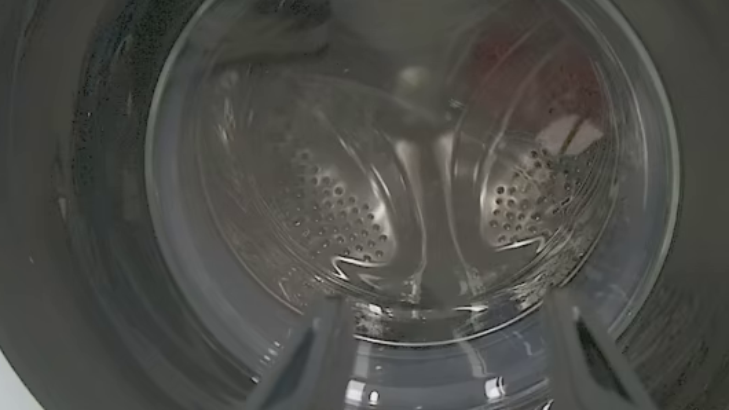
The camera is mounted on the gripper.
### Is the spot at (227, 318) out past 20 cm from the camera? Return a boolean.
true

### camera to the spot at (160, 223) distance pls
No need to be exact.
around 40 cm

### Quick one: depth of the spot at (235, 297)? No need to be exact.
around 42 cm

